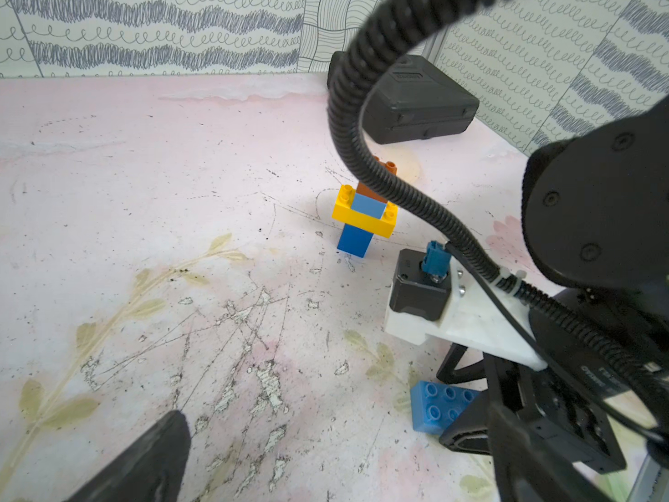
The horizontal offset in the image from the tool tip to the square blue brick at (439, 402) is 8 cm right.
Along the tool axis, the square blue brick at (439, 402) sits beyond the tool tip by 10 cm.
